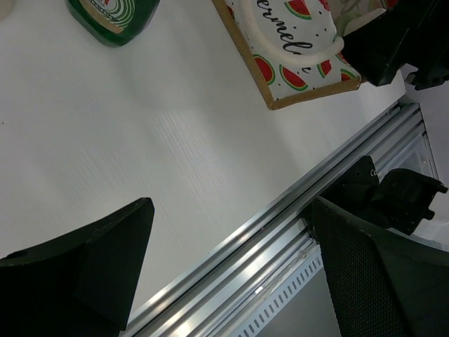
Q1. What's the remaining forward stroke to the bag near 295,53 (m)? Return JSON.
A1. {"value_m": 0.227}

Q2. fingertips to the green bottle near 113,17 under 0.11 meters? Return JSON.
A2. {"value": false}

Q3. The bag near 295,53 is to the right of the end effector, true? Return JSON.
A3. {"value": true}

